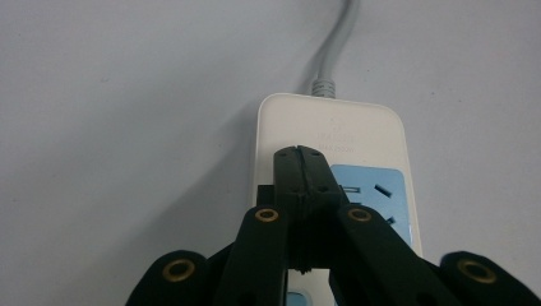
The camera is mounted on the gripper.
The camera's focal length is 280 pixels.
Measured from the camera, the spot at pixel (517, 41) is 21cm away.
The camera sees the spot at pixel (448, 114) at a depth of 18cm.
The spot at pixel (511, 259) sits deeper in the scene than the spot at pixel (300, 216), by 7cm.
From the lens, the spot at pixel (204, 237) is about 13cm away.
